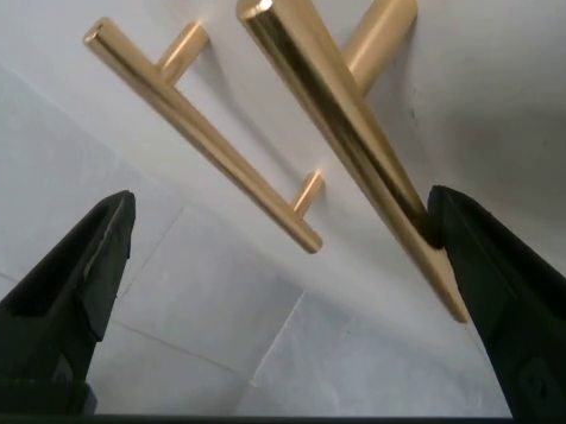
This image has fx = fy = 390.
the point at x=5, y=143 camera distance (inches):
16.4
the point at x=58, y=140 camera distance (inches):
17.8
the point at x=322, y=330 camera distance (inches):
31.4
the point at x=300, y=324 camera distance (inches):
32.8
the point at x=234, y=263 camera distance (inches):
27.6
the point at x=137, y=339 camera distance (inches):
24.2
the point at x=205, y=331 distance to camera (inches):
27.6
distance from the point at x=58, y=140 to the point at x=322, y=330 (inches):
23.3
